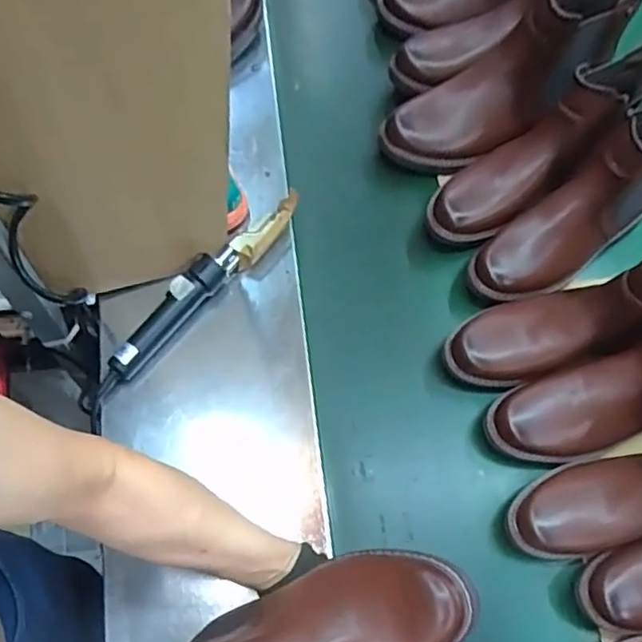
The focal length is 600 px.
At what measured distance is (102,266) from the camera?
64.4 centimetres

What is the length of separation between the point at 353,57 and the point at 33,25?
2.031 feet

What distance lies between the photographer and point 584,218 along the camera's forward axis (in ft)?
2.378

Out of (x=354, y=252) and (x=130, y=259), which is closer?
(x=130, y=259)

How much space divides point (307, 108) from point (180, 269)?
0.345m

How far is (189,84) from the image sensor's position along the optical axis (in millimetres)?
497

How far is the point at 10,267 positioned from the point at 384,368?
16.96 inches

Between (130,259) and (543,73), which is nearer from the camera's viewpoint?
(130,259)

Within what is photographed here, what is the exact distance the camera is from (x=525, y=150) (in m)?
0.762

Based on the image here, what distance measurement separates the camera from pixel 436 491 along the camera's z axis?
640 mm

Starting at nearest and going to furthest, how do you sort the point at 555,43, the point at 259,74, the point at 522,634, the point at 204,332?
1. the point at 522,634
2. the point at 204,332
3. the point at 555,43
4. the point at 259,74

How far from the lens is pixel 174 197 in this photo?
600 millimetres

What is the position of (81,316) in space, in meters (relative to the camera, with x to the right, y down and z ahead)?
(-0.295, -0.001, 0.721)

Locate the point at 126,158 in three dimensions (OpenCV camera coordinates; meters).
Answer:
(-0.172, -0.136, 0.544)

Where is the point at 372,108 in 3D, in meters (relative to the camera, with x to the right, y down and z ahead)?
(0.065, -0.284, 0.923)

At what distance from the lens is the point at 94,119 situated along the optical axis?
0.497m

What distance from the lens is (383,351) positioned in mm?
764

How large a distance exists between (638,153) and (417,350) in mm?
290

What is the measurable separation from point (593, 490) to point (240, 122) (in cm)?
62.1

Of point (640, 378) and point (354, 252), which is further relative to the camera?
point (354, 252)

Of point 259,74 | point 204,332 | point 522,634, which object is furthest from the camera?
point 259,74

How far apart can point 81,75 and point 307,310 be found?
412 mm

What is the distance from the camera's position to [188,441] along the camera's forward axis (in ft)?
2.147
